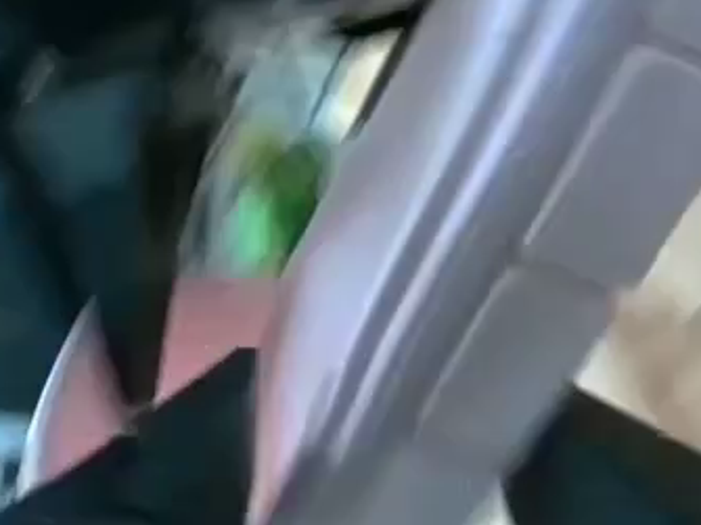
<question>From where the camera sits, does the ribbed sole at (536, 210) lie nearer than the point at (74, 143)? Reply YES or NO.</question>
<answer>YES.</answer>
